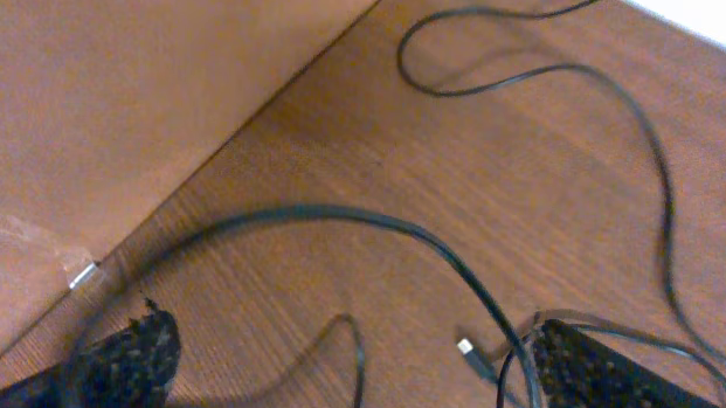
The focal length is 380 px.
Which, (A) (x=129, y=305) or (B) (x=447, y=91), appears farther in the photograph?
(B) (x=447, y=91)

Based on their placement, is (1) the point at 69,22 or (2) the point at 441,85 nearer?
(1) the point at 69,22

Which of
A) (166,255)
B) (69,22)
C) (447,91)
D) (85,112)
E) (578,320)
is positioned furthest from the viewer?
(447,91)

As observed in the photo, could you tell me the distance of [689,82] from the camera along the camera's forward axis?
0.27 m

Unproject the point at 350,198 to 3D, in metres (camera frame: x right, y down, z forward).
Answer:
(-0.008, -0.004, 0.254)

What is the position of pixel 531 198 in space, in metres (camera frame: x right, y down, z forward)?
(0.111, -0.004, 0.248)

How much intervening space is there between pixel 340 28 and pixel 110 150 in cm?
18.7

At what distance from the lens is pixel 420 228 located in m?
0.24

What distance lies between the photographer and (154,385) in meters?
0.08

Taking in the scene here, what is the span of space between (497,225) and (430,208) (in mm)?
44

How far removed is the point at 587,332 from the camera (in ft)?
0.72

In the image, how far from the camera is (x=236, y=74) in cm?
25.0

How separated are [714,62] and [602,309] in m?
0.21

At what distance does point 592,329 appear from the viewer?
21.9 centimetres

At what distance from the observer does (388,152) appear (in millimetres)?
264

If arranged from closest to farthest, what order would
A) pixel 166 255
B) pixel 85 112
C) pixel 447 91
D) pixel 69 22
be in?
pixel 69 22
pixel 85 112
pixel 166 255
pixel 447 91

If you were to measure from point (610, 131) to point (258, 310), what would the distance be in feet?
0.87

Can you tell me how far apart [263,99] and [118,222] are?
0.13 meters

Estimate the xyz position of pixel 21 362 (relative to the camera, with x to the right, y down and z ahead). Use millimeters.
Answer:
(-204, 95, 228)

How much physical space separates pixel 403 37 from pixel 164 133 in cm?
18.9

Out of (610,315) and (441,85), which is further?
(441,85)

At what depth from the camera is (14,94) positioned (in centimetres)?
16.3

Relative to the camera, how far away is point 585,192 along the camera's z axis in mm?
247
